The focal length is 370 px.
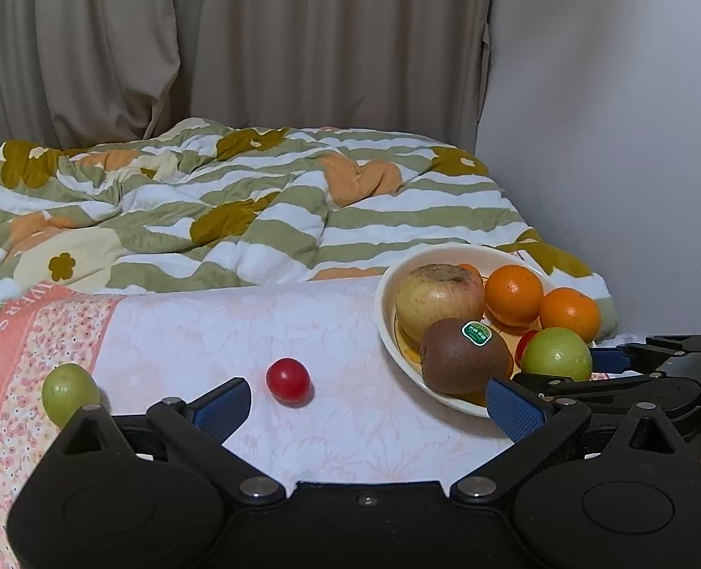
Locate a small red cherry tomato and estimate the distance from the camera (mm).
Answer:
(287, 381), 251 mm

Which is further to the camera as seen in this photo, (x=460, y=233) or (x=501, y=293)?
(x=460, y=233)

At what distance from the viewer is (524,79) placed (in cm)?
92.4

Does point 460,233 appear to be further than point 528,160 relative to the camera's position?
No

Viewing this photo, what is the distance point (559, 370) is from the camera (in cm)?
20.8

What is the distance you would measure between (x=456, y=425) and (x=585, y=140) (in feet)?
2.767

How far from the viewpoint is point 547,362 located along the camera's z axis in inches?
8.50

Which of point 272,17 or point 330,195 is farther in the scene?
point 272,17

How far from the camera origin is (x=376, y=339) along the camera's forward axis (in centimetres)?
31.1

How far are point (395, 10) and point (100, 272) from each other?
3.941 feet

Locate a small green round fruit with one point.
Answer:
[69,393]

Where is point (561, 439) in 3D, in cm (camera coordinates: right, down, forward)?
(5.0, 3.7, 7.2)

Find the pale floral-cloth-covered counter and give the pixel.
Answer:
[318,327]

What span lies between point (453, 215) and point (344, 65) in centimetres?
77.3

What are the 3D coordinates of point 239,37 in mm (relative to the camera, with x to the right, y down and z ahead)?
(-398, -866, 1043)

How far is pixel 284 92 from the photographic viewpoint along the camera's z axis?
1.219 m

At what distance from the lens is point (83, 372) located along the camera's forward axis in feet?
0.728

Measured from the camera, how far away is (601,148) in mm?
691

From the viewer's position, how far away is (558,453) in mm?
70

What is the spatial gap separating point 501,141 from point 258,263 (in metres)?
0.948
